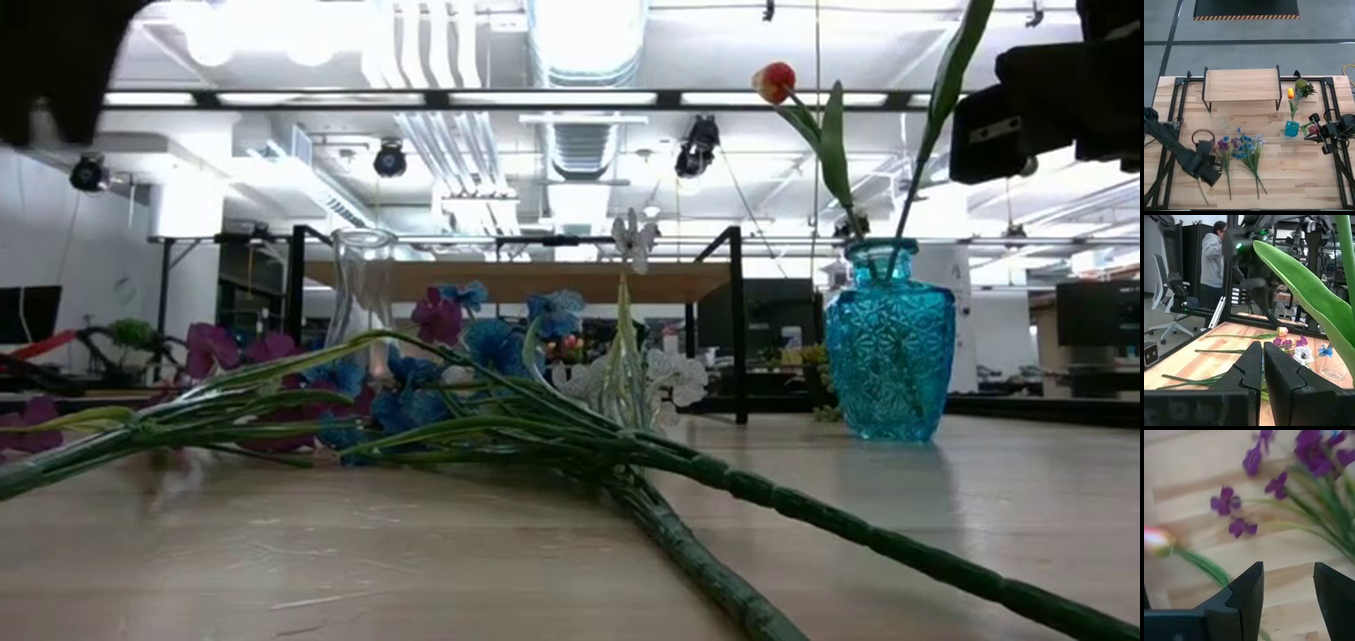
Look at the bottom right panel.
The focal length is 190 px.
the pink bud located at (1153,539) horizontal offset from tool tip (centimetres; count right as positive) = -16.0
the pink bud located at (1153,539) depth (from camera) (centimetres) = 23.6
